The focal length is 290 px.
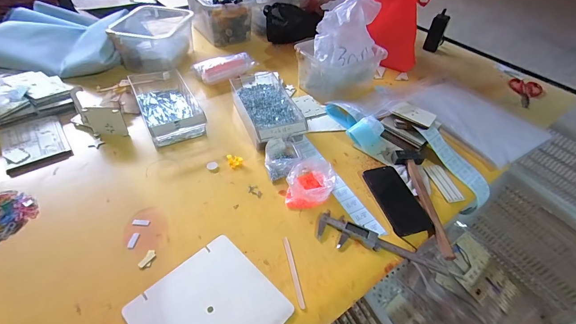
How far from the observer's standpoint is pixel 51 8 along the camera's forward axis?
1.029 m

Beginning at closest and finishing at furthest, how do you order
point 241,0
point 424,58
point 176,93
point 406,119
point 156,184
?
1. point 156,184
2. point 406,119
3. point 176,93
4. point 241,0
5. point 424,58

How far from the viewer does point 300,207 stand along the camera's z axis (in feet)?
1.891

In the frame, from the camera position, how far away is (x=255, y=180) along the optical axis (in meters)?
0.620

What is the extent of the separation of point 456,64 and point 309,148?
86.3 cm

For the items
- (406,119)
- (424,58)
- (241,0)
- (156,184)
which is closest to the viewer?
(156,184)

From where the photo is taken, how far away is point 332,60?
0.800 m

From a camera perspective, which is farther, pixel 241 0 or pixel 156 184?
pixel 241 0

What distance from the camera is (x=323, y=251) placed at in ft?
1.697

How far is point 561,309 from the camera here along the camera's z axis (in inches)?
32.71

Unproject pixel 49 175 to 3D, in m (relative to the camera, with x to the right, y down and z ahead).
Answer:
(-0.475, 0.027, 0.605)

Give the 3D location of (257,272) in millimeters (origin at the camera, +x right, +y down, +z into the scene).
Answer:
(-49, 177, 481)

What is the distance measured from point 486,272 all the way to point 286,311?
761 millimetres

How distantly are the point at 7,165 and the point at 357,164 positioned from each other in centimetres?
72.4

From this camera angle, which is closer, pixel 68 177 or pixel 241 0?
pixel 68 177

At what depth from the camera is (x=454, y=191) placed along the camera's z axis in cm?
63.7

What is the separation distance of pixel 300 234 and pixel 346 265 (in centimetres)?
9.5

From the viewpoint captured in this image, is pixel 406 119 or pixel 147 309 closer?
pixel 147 309

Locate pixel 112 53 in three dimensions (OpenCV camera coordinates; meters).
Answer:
(-0.498, -0.309, 0.850)

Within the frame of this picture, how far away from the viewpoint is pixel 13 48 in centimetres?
89.4

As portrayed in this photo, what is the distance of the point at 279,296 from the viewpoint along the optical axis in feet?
1.492

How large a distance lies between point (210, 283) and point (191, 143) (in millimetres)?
353

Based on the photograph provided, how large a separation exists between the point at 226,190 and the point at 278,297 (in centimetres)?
23.6
